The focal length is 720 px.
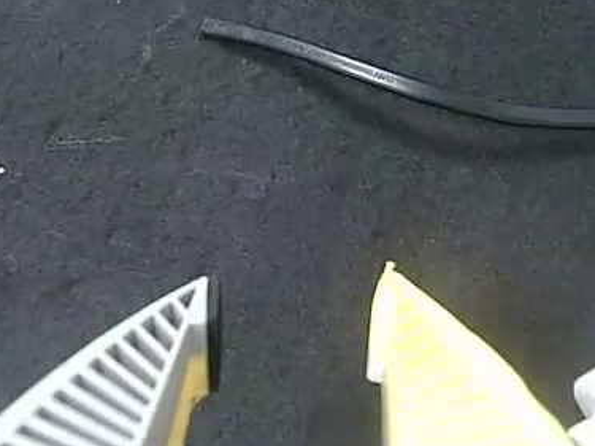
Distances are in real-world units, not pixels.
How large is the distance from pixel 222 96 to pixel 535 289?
95 millimetres

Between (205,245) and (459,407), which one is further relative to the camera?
(205,245)

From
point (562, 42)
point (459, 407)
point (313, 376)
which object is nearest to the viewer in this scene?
point (459, 407)

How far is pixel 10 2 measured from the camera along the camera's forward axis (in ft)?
0.691

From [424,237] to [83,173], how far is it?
0.093 metres

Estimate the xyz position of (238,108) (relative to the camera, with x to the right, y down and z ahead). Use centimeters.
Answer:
(-1.6, -3.2, 19.8)

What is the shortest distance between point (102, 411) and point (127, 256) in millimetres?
97

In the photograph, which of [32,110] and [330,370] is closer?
[330,370]

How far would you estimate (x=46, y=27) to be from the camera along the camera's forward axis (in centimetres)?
20.8

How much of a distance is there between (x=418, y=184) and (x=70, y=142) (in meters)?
0.096

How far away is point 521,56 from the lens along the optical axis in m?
0.199

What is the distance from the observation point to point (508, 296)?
0.595 feet

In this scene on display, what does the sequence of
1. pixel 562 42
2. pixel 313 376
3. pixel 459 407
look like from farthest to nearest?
pixel 562 42
pixel 313 376
pixel 459 407

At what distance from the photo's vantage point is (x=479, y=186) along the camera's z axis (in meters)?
0.189

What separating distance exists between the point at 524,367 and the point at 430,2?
10.1 cm

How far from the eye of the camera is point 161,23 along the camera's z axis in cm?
20.6

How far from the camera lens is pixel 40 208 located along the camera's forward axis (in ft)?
0.631

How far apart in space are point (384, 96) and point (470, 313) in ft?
0.202

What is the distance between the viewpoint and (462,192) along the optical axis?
0.619 feet

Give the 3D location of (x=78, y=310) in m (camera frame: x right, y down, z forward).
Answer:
(-0.056, 0.022, 0.185)

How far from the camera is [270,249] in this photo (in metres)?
0.187

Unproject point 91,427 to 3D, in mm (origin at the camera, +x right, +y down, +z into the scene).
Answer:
(-26, 26, 91)

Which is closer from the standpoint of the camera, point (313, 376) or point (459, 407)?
point (459, 407)
